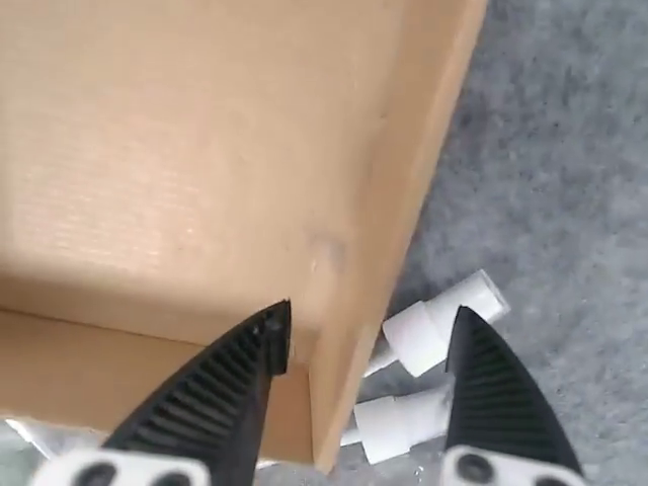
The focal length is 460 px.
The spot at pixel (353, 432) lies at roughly 7.5 inches from the camera.
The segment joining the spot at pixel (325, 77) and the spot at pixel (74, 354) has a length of 5.2 inches.
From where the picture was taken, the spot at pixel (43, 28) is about 5.6 inches away.
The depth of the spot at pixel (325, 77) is 5.8 inches.
